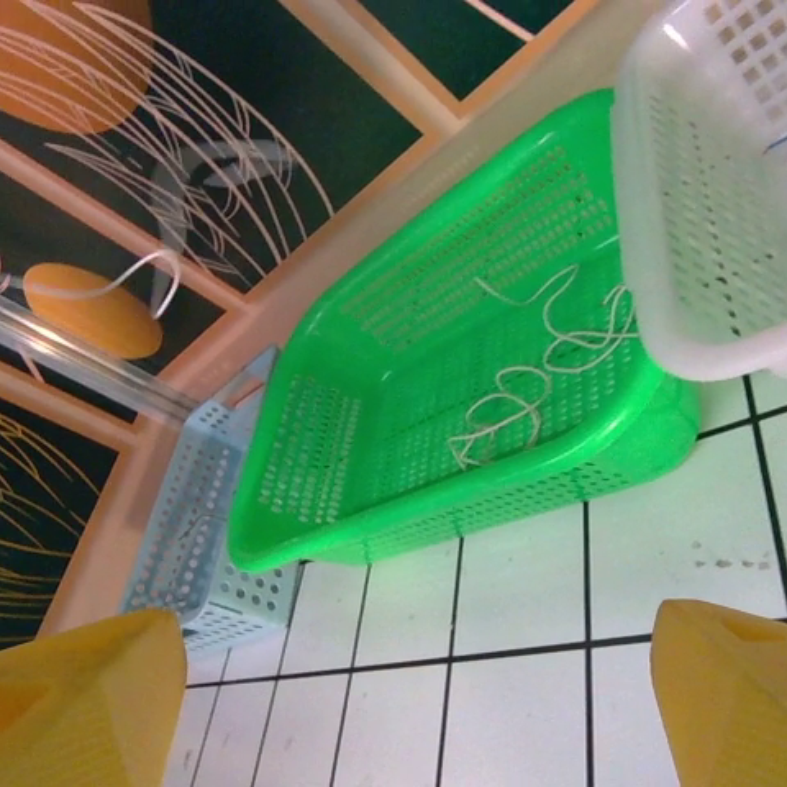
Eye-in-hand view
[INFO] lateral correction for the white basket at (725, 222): right by 16 centimetres
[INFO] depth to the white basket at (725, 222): 32 centimetres
